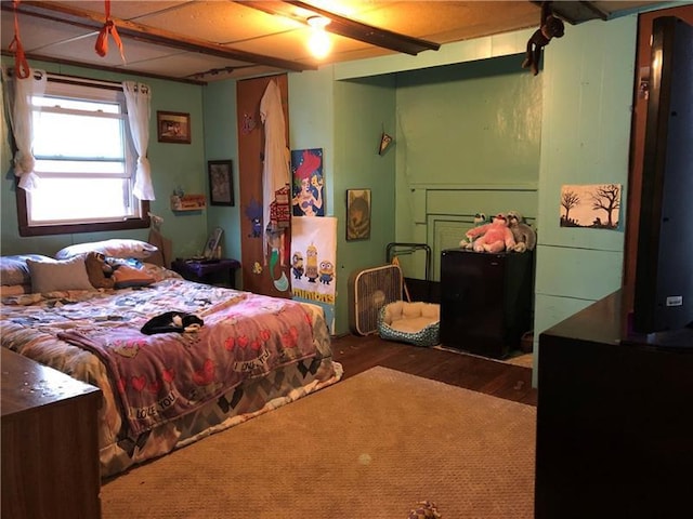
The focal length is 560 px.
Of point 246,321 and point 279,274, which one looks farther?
point 279,274

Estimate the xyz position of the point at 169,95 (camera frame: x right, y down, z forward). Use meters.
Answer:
(-1.61, -1.49, 5.13)

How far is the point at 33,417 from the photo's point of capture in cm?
128

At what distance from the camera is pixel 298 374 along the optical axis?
11.2 feet

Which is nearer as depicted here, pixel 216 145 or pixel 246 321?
pixel 246 321

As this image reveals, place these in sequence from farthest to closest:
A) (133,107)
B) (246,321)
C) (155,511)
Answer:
(133,107) > (246,321) > (155,511)

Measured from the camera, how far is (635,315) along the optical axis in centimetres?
124

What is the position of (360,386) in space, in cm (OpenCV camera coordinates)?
(9, 80, 355)

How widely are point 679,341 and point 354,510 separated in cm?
147

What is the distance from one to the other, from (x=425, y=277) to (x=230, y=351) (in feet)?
8.09

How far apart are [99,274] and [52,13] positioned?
1.73 meters

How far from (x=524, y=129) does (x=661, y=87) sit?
3.34 m

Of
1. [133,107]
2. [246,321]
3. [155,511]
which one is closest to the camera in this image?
[155,511]

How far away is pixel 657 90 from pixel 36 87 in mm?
4282

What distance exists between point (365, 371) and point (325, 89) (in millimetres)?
2242

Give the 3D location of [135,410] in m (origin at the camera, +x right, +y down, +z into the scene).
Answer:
(-0.97, 0.69, 2.60)

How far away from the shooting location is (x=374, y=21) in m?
3.22

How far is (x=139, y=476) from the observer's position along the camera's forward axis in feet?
8.30

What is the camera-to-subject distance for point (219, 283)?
5.35 metres

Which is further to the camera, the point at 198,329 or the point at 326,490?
the point at 198,329

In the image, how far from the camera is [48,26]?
3367 millimetres

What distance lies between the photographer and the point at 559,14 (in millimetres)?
3055

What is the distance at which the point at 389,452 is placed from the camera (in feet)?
8.87
